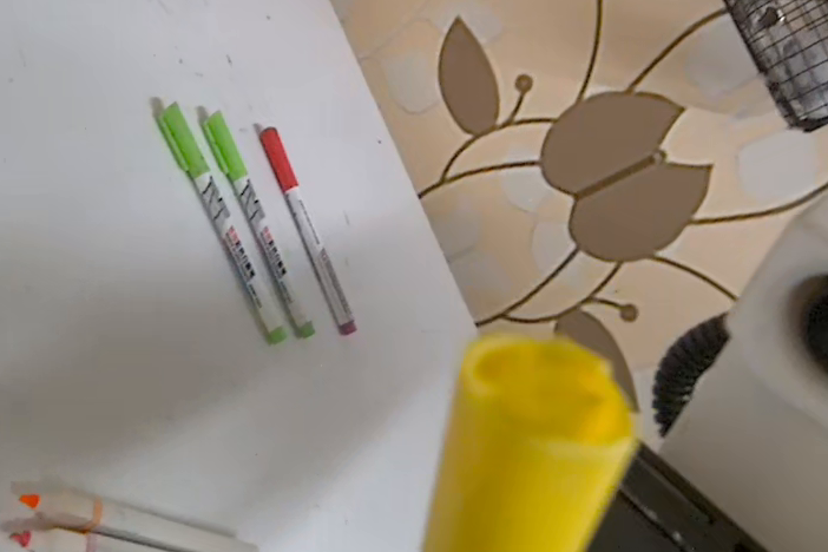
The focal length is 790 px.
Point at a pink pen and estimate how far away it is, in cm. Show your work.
Location: (275, 152)
Edge pixels: (265, 127), (349, 333)
Span in the image = √((349 - 265)² + (333 - 127)²) = 222 px
Physical span ≈ 14.2 cm
Distance = focal length × physical span / span in the image = 790 × 14.2 / 222 = 50.5 cm
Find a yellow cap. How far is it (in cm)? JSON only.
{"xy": [566, 412], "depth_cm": 5.4}
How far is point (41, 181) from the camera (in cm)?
35.4
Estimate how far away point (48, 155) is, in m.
0.363
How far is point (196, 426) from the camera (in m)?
0.376
